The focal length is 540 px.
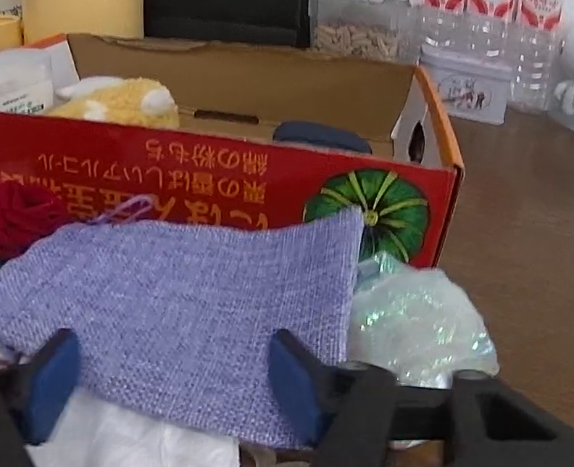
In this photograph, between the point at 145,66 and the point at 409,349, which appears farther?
the point at 145,66

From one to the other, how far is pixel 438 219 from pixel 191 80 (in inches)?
11.60

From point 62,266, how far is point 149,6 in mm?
509

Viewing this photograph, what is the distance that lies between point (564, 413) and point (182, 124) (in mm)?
367

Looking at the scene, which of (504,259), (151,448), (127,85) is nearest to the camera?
(151,448)

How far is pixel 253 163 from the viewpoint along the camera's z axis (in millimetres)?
242

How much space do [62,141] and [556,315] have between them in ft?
0.907

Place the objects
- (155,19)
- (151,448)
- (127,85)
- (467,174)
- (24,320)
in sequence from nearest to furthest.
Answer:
(151,448), (24,320), (127,85), (467,174), (155,19)

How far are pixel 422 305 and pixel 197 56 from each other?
34.7 cm

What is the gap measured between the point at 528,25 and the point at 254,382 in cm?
58.3

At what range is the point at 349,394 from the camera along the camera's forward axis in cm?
8.9

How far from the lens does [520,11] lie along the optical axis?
0.569 m

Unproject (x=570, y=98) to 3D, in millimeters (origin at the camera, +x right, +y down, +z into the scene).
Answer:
(366, -161, 600)

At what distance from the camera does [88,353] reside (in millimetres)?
173

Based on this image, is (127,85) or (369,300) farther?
(127,85)

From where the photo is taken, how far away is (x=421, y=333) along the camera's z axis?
0.166 m

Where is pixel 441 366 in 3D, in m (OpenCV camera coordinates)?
(0.048, 0.040, 0.157)

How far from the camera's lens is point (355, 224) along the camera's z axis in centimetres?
20.7

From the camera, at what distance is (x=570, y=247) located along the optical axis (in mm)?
334

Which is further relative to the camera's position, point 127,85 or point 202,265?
point 127,85

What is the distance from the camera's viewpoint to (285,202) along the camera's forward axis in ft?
0.820

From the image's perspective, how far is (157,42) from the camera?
1.462ft

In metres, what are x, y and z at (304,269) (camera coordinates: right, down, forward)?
(0.007, 0.013, 0.201)
